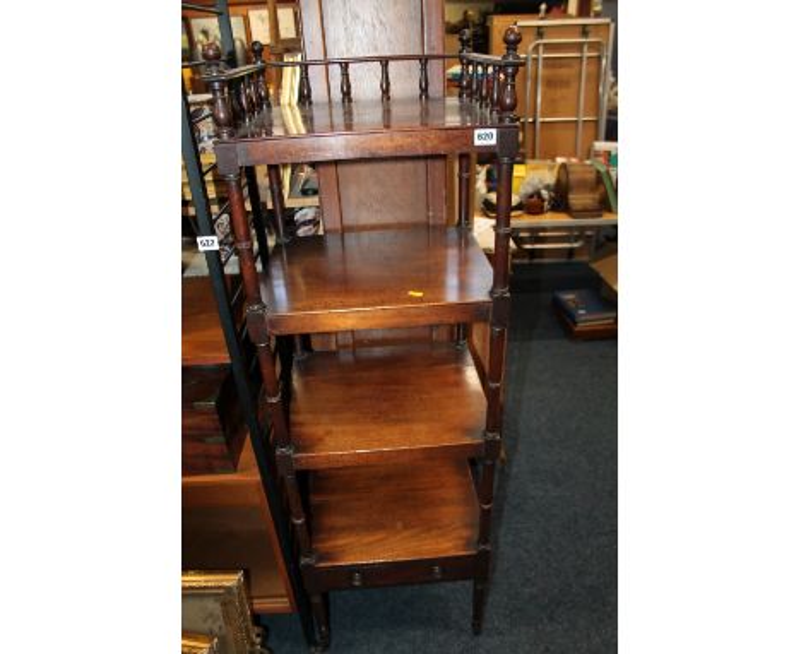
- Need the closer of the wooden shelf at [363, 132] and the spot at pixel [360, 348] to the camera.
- the wooden shelf at [363, 132]
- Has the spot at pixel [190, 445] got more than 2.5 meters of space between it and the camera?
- no
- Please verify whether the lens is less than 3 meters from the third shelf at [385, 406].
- yes
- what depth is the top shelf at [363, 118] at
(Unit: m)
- 1.23 meters
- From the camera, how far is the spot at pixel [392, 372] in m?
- 1.59 meters
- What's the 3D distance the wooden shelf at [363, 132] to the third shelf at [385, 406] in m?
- 0.59 meters
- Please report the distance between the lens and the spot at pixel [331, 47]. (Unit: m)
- 1.48 meters
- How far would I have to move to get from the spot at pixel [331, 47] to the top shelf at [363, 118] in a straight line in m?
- 0.34 meters
